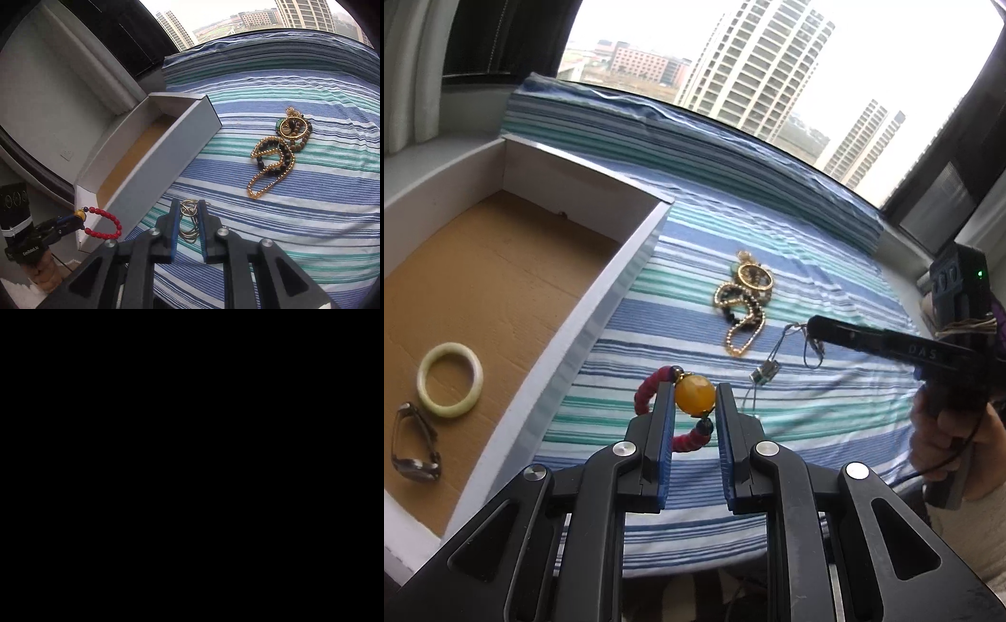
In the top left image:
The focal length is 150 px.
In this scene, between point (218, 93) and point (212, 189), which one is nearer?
point (212, 189)

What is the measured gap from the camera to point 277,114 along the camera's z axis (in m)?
0.266

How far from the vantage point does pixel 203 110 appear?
28.0cm

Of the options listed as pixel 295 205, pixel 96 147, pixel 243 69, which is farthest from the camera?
pixel 96 147

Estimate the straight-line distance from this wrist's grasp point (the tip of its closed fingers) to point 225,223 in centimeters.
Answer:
12.1

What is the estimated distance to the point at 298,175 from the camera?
0.191 meters

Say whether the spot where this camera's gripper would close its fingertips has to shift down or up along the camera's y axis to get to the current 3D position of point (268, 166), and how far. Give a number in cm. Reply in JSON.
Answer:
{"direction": "up", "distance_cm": 3.1}

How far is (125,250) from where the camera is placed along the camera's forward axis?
0.065m

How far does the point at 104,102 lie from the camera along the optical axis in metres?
0.811

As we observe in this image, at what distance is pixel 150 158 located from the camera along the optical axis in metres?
0.262

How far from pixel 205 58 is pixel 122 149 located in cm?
45.7

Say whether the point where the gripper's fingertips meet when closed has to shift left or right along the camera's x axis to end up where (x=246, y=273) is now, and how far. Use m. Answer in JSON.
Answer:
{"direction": "right", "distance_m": 0.023}

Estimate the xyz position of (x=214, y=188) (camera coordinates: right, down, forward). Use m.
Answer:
(0.047, 0.045, 0.261)

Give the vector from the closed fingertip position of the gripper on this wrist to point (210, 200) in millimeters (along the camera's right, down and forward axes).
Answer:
(37, 30, 123)

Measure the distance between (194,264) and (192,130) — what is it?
249 mm

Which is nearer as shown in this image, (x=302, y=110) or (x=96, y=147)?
(x=302, y=110)

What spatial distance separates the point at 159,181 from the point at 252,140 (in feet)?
0.674

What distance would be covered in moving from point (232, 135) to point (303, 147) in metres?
0.155

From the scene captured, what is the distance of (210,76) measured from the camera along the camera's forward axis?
49.9 centimetres

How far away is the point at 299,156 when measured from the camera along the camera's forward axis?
203 mm

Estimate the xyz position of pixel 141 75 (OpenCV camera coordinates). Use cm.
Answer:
(-29.2, -54.8, 74.8)

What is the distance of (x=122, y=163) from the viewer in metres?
0.456

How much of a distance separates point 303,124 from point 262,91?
0.158m

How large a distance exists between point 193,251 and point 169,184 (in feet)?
0.476

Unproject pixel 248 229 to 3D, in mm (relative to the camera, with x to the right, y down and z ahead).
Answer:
(90, 100, 194)

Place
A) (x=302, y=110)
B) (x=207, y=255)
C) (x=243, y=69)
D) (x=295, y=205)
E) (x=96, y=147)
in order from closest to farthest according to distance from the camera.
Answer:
(x=207, y=255), (x=295, y=205), (x=302, y=110), (x=243, y=69), (x=96, y=147)

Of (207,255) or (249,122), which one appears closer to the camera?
(207,255)
